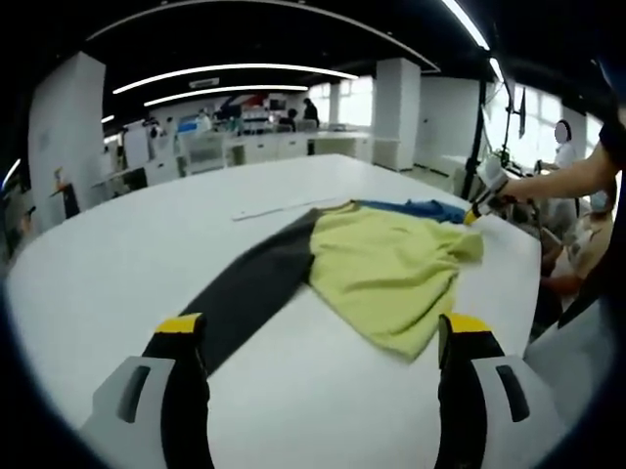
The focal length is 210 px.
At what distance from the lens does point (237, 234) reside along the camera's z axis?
1.327 feet

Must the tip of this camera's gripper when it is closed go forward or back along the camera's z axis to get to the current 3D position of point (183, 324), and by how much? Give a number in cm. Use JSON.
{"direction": "back", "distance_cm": 4.8}

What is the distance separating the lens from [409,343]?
7.90 inches

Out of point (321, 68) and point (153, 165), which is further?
point (321, 68)

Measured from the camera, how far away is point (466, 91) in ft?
9.085

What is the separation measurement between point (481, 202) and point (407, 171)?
418.7 cm

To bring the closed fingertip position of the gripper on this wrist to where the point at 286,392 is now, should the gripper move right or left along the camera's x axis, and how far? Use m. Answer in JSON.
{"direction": "left", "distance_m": 0.032}

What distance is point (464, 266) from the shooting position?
0.322 meters

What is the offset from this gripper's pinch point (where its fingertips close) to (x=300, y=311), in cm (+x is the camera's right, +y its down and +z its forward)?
(-2.4, 5.2, 12.8)

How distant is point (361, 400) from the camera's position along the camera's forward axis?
14.8 cm

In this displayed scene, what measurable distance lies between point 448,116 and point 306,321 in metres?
4.887

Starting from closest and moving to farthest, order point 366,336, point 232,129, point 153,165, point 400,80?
point 366,336, point 153,165, point 400,80, point 232,129

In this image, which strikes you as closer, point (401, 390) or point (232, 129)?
point (401, 390)

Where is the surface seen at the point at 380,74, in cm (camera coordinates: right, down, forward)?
(127.4, -336.4, 338.9)

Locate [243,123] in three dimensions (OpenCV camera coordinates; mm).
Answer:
(-2052, -2818, 4631)

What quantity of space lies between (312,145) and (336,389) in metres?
2.949

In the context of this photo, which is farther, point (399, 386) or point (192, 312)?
point (192, 312)

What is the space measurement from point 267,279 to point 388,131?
14.406 ft

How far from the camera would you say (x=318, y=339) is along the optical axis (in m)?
0.216

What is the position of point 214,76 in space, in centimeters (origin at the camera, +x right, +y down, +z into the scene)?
(-278.2, -402.9, 373.5)

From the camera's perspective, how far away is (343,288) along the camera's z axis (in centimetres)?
28.6

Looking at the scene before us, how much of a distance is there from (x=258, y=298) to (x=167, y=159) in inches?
89.16

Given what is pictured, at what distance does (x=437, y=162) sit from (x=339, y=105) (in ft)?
10.331

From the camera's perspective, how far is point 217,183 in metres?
0.718

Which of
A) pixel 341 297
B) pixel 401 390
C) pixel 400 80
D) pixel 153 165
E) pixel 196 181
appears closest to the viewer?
pixel 401 390

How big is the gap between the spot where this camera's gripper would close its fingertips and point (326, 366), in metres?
0.110

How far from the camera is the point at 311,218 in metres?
0.464
